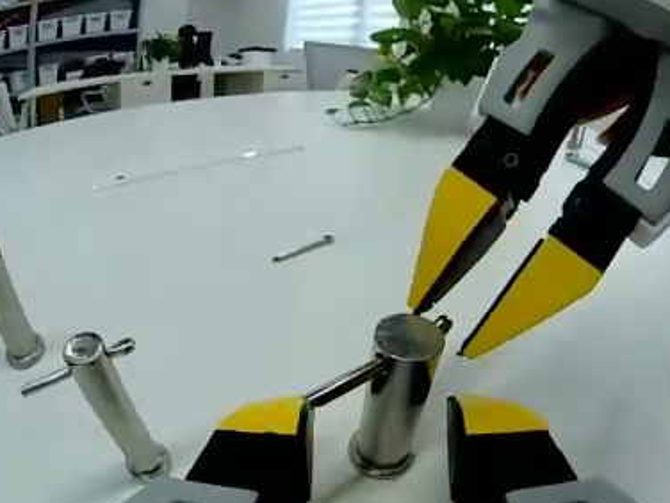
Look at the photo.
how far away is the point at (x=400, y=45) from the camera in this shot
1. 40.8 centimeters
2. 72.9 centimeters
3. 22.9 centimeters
2. 72.9 centimeters
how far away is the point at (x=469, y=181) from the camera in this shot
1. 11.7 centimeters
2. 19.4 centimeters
1. 11.7 centimeters
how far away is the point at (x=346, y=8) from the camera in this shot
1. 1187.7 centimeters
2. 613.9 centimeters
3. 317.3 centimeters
3. 317.3 centimeters
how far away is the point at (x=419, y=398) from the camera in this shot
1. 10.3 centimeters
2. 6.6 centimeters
1. 10.3 centimeters
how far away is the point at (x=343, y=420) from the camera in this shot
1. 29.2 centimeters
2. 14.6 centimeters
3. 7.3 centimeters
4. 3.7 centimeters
2. 14.6 centimeters
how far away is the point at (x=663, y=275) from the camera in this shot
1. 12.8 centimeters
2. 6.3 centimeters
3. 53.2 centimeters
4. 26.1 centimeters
4. 26.1 centimeters
